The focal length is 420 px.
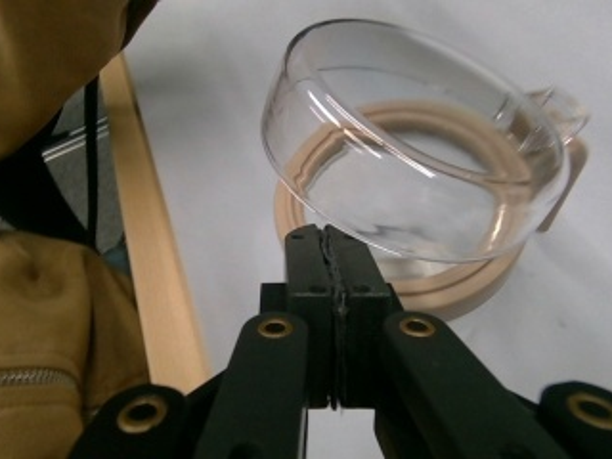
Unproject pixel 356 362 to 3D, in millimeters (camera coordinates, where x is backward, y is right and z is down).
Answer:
(-77, 9, 24)

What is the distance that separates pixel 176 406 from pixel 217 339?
16.5 cm

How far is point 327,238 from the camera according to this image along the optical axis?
0.359 ft

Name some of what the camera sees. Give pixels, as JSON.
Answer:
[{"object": "clear bowl", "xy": [415, 163]}]

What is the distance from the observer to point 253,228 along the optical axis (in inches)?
9.60

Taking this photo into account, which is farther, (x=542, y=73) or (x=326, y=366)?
(x=542, y=73)

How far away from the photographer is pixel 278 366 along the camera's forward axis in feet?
0.199

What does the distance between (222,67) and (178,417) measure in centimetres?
30.6

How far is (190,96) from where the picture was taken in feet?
1.008

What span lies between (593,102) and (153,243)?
275 mm

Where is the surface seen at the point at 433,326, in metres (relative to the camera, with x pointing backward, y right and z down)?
(-0.071, 0.021, 0.016)

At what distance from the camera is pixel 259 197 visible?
253 mm

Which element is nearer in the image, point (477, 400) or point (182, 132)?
point (477, 400)

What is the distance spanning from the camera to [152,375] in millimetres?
217

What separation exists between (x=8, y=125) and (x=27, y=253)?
0.091 meters

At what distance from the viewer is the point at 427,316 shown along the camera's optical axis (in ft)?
0.243

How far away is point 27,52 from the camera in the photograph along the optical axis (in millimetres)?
244
